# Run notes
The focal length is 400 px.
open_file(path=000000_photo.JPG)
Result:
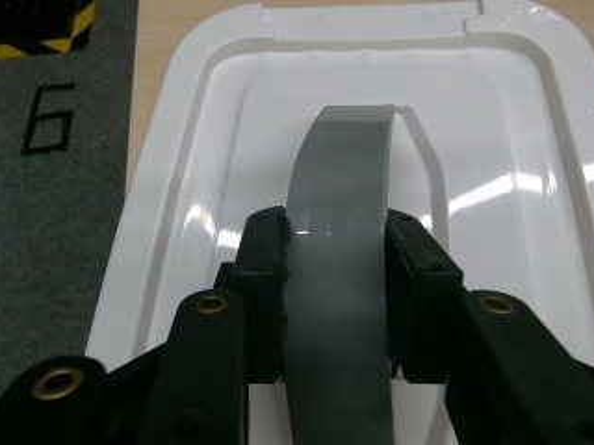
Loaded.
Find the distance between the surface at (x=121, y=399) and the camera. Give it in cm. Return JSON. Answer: {"value_cm": 6.4}
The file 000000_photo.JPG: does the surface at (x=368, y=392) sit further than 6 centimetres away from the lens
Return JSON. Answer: {"value": true}
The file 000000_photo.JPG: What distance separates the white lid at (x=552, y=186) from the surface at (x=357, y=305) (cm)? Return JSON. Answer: {"value_cm": 13.4}
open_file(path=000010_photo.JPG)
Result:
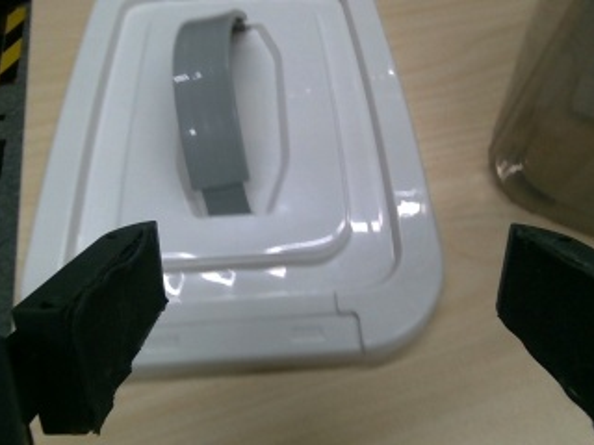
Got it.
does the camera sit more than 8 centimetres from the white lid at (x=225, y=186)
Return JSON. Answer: {"value": true}
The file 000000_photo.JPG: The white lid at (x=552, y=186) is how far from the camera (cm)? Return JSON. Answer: {"value_cm": 17.4}
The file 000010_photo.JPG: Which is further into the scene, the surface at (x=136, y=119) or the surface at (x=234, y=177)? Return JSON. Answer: {"value": "surface at (x=136, y=119)"}
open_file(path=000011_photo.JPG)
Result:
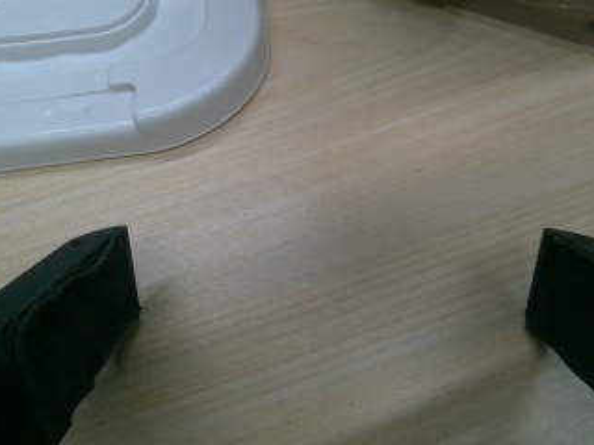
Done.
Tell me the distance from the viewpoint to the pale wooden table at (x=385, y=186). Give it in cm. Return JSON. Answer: {"value_cm": 11.5}
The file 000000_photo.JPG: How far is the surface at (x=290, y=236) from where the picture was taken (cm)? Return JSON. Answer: {"value_cm": 9.5}
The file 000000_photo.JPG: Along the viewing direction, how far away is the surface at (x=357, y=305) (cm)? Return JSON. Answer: {"value_cm": 8.8}
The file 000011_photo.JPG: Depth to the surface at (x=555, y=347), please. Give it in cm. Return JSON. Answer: {"value_cm": 8.0}
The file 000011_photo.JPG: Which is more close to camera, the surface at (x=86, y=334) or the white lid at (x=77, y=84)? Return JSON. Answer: {"value": "surface at (x=86, y=334)"}
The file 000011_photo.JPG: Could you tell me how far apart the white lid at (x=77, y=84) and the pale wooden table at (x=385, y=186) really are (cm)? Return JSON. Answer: {"value_cm": 9.6}
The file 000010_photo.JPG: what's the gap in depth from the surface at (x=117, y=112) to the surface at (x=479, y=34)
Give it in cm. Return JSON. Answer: {"value_cm": 4.0}
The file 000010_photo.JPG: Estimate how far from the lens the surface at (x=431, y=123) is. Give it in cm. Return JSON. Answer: {"value_cm": 21.2}
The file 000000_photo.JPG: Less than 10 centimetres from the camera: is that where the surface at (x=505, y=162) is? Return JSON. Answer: {"value": false}
